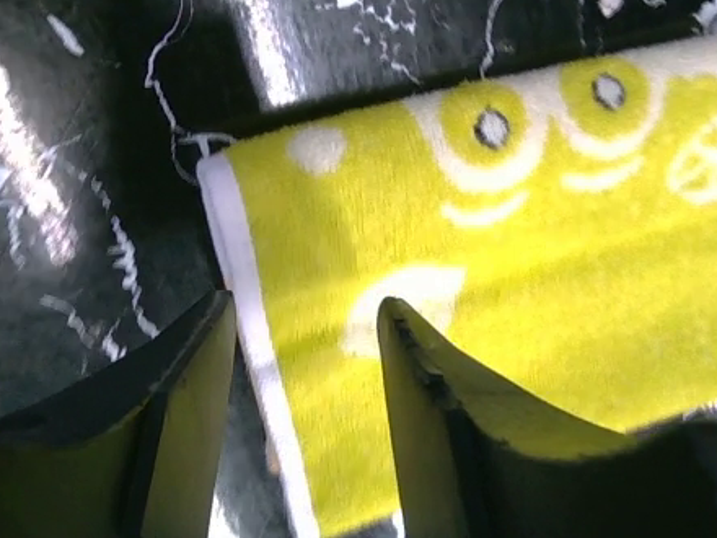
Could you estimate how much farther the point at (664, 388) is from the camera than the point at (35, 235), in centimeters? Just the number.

6.7

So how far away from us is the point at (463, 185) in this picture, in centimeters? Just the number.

16.4

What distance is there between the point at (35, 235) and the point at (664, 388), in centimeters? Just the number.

20.2

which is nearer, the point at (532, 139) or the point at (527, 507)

point at (527, 507)

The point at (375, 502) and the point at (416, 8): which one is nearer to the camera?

point at (416, 8)

